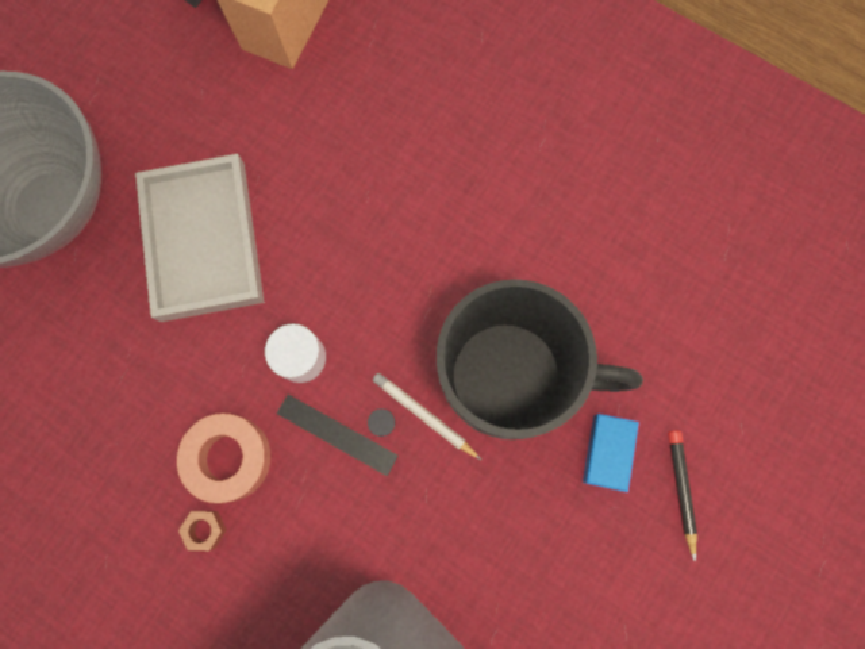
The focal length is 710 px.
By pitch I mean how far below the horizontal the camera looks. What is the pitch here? 78 degrees.
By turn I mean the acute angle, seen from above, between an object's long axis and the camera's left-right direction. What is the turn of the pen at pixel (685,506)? 85 degrees.
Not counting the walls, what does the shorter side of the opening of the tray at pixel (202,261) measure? 69 millimetres.
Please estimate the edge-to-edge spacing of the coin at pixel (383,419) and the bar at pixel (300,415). 4 millimetres.
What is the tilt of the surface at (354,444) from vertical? 90 degrees.
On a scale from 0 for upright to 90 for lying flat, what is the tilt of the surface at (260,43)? 0 degrees.
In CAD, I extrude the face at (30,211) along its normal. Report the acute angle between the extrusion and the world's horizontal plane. 90 degrees.
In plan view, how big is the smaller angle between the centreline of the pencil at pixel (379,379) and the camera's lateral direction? 38 degrees.
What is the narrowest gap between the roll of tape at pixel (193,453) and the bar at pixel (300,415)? 16 millimetres.
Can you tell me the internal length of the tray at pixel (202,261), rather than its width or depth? 105 millimetres.
